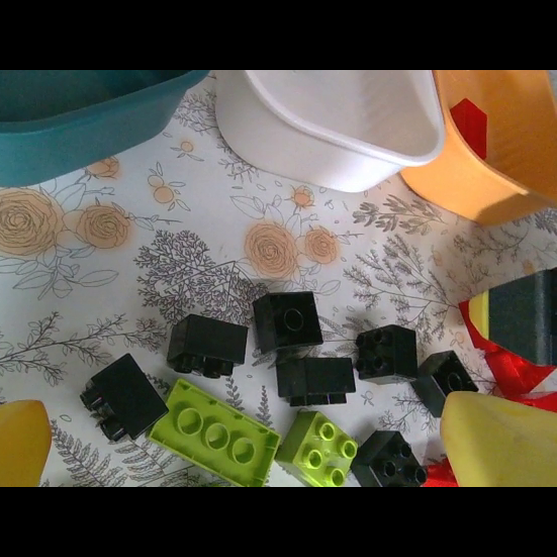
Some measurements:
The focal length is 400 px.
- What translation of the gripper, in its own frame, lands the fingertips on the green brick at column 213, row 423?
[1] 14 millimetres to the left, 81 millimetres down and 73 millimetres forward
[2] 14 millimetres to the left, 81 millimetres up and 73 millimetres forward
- [1] 14 millimetres to the left, 81 millimetres down and 73 millimetres forward
